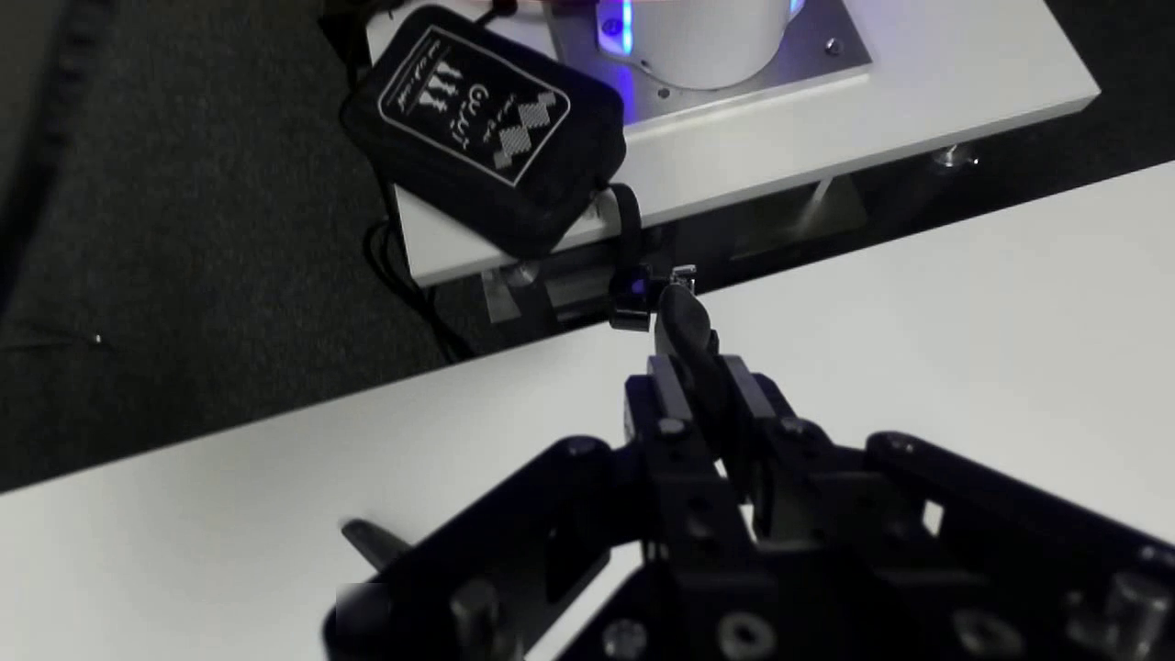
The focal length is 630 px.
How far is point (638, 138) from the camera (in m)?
0.55
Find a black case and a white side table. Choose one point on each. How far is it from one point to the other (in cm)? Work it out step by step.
Black case: at (486, 128), depth ≈ 47.8 cm
White side table: at (917, 93), depth ≈ 54.7 cm
Offset in the image plane ≈ 36.9 cm
Depth offset = 54.7 − 47.8 = 6.9 cm
Distance = √(offset in the image plane² + depth offset²) = √(36.9² + 6.9²) = 37.5 cm
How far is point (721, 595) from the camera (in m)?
0.08
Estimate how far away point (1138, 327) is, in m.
0.49
